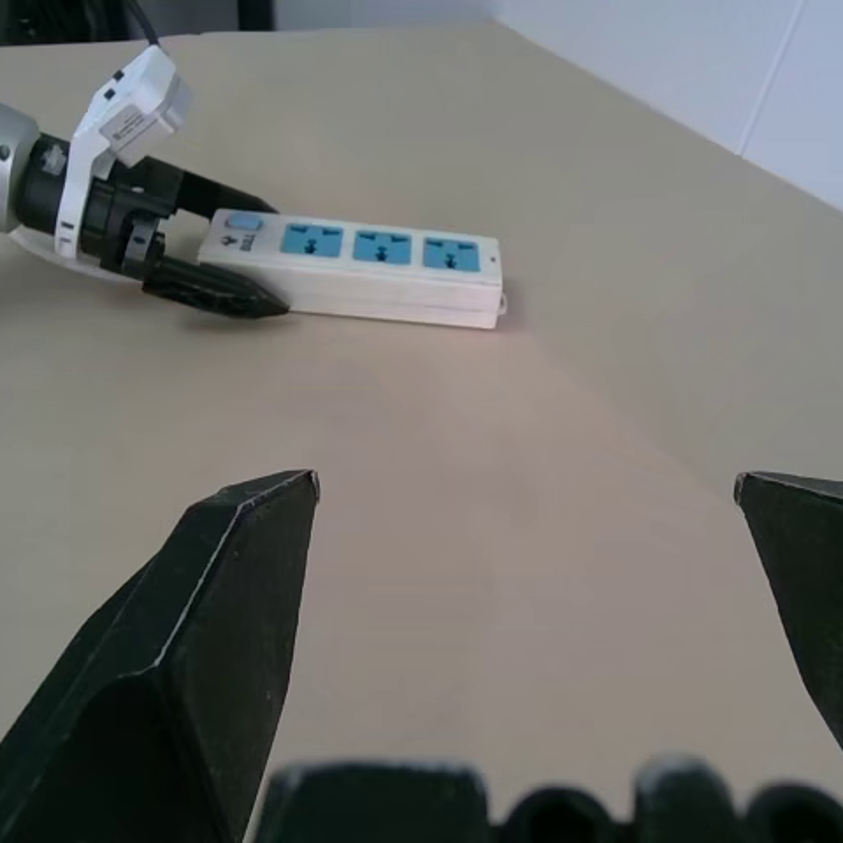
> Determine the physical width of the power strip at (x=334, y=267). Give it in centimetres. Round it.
I'd say 6 centimetres.
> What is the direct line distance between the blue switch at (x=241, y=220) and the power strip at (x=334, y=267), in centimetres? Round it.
My estimate is 7 centimetres.
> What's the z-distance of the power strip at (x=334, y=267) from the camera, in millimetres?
393 millimetres from the camera.
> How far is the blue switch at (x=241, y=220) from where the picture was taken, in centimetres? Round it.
That's 41 centimetres.
